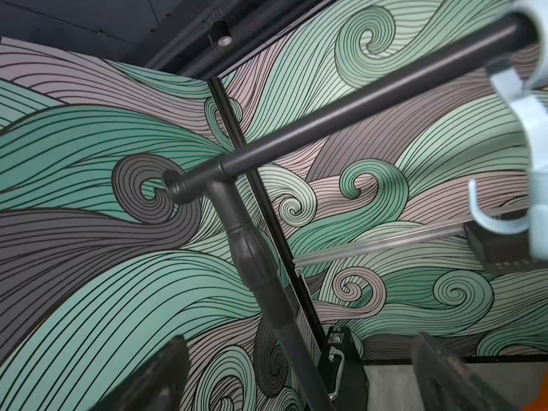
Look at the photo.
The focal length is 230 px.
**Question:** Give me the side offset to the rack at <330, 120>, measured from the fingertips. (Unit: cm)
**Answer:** 2.0 to the right

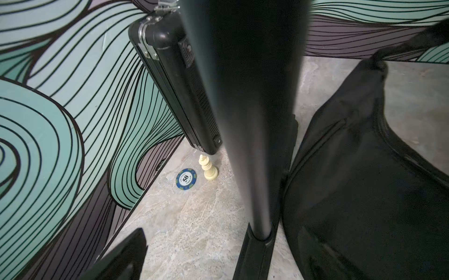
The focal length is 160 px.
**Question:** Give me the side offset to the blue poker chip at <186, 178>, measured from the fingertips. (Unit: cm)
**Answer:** 6.8 to the left

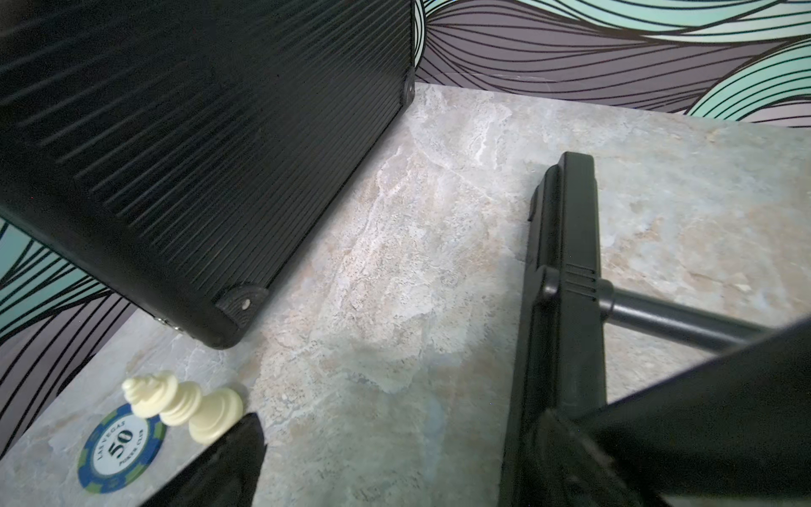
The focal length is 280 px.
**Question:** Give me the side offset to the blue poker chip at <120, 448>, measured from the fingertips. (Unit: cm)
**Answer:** 15.4 to the left

